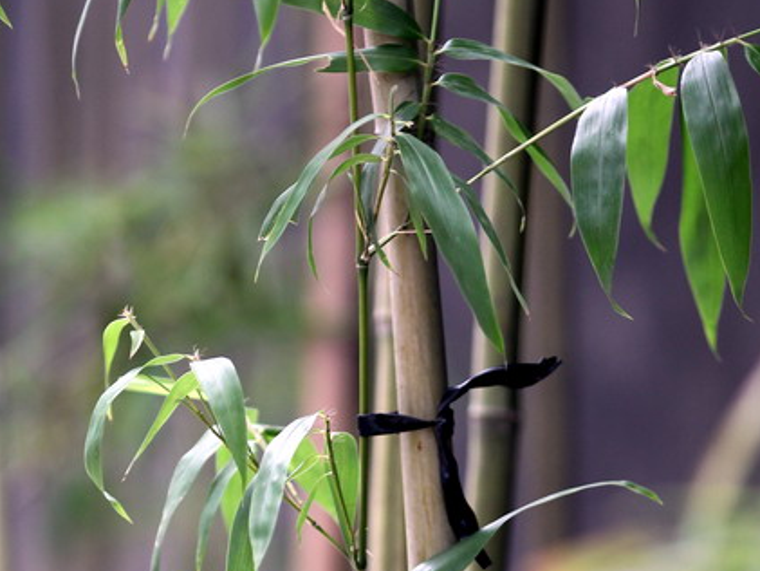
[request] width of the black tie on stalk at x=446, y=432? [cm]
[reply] 7.9 cm
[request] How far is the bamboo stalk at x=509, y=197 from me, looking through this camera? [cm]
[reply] 115.8 cm
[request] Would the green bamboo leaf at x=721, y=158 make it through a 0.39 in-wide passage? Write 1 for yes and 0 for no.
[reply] 0
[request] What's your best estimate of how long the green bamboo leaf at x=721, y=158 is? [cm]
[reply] 9.6 cm
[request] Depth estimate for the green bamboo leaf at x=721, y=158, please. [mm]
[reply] 921 mm
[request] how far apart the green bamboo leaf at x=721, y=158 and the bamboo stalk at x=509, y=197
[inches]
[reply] 9.7 in
